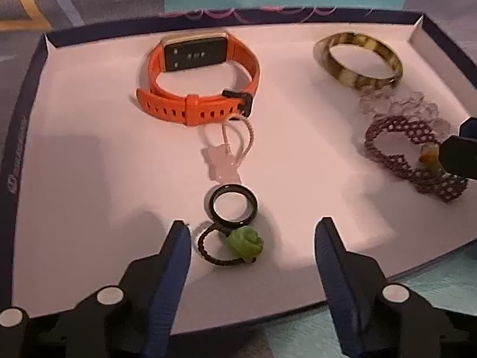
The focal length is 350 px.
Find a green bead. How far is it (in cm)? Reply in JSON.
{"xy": [244, 240], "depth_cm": 14.0}
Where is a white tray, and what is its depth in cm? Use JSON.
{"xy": [108, 176], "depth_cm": 16.2}
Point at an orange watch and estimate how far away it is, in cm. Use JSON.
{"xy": [213, 48], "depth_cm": 21.3}
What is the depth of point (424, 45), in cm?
26.6
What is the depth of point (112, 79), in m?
0.208
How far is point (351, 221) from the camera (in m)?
0.162
